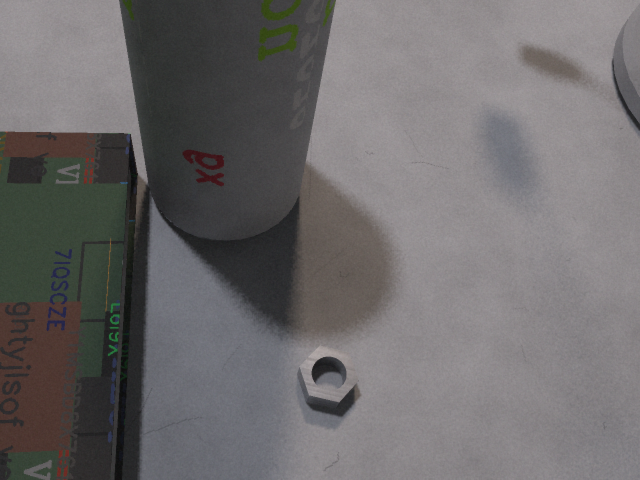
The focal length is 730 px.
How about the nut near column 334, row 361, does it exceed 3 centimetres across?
No
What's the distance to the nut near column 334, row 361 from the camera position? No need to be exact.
23 centimetres
